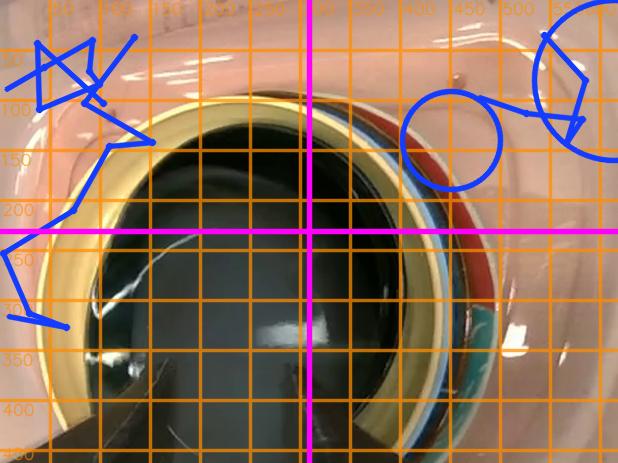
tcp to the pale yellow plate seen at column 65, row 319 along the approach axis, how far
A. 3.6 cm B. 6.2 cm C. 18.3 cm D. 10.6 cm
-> D
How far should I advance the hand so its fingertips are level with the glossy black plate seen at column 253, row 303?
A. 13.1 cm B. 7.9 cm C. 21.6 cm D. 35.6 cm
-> B
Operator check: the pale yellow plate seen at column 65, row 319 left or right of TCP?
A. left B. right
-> A
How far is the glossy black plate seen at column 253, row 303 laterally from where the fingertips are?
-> 0.6 cm to the right
